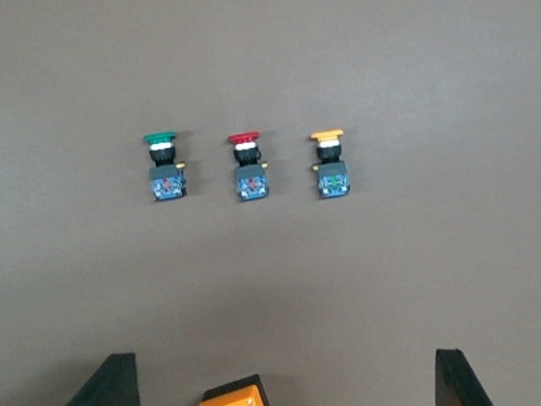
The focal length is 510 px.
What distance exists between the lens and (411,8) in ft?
1.915

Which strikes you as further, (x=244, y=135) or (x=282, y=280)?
(x=282, y=280)

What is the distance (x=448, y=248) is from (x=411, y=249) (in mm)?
45

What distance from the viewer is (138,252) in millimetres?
641

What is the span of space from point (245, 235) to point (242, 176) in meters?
0.078

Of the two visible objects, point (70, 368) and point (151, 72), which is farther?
point (70, 368)

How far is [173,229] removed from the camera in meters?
0.635

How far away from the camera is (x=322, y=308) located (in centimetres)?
62.8

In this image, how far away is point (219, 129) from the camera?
0.618 meters

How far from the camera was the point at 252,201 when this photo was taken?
0.623 meters

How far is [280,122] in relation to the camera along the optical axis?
24.05 inches

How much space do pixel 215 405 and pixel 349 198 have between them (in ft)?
0.932

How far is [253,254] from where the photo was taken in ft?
2.065

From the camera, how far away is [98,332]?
0.655 meters

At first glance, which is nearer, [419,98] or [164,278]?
[419,98]

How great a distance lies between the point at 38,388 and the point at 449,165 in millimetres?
578

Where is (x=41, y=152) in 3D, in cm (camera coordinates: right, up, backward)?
(-27.7, 6.2, -64.0)

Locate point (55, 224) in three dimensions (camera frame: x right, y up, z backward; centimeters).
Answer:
(-26.0, -2.5, -64.7)

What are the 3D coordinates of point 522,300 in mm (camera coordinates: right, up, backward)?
(311, -121, -605)

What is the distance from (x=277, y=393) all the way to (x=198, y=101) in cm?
37.2

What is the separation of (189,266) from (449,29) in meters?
0.428
